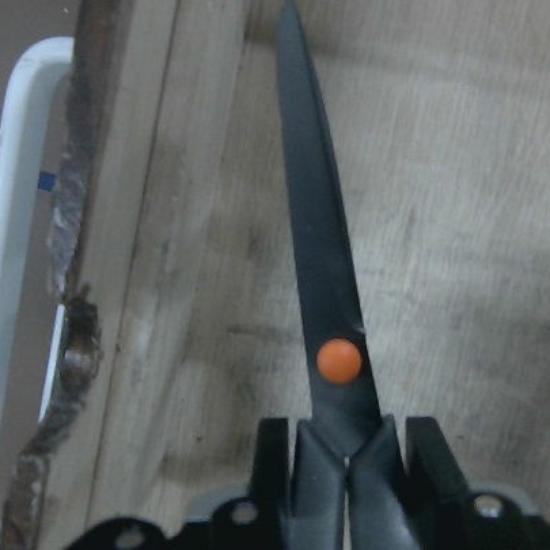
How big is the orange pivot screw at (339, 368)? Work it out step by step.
True size ≈ 1.1 cm
Endpoints: (339, 338), (339, 385)
Size in pixels = 385 - 338 = 47 px
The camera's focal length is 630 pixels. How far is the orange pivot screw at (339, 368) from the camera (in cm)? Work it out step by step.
Depth = focal length · true size / size in pixels = 630 · 1.1 / 47 = 14.7 cm
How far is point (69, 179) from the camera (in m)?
0.146
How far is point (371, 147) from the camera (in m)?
0.199
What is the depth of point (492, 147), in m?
0.194
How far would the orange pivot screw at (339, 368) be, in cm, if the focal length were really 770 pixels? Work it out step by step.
Depth = focal length · true size / size in pixels = 770 · 1.1 / 47 = 18.0 cm
